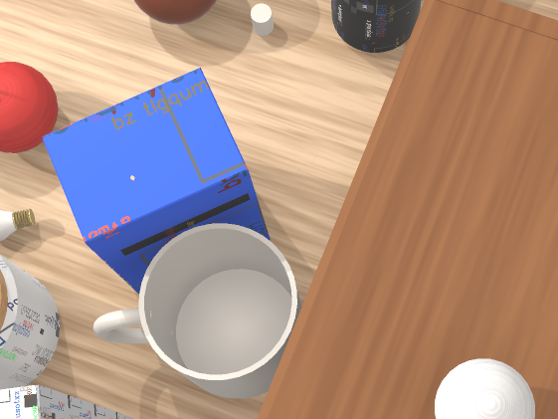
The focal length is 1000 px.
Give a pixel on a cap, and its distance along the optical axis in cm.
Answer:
(262, 19), 70.0 cm

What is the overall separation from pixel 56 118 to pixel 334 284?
1.053ft

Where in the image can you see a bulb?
(3, 223)

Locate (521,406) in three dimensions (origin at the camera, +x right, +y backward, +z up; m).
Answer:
(0.094, -0.383, -0.076)

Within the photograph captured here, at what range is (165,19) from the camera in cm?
69.2

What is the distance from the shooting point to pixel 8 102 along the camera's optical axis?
65.7 cm

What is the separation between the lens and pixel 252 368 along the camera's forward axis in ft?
1.787

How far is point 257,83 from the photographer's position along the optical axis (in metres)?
0.709

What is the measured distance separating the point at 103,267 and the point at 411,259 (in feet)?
0.985

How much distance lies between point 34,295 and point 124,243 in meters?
0.099

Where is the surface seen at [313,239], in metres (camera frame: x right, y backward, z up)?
(0.024, -0.675, -0.020)

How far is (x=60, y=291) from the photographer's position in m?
0.678

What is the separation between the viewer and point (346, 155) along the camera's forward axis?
2.264 feet

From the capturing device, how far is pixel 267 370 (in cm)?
57.0

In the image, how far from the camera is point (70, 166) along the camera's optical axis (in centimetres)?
53.9
